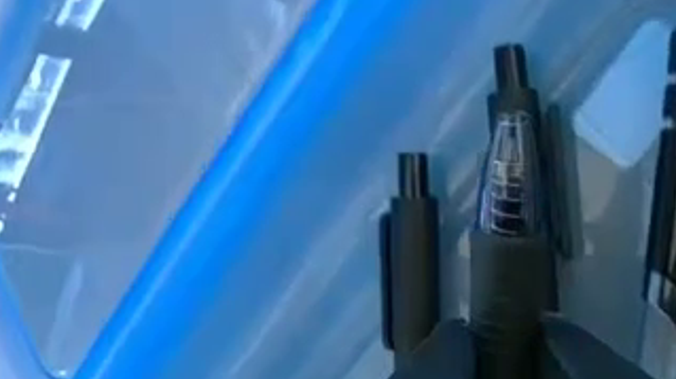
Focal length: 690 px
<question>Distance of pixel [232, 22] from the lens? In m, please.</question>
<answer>0.173 meters.</answer>
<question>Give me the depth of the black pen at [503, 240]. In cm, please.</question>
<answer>9.8 centimeters.</answer>
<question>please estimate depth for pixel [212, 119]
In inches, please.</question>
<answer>6.9 inches.</answer>
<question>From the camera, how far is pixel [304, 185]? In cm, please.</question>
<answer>15.9 centimeters.</answer>
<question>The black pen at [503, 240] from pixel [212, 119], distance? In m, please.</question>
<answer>0.098 meters.</answer>
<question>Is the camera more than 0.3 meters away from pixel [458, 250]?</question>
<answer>Nope.</answer>
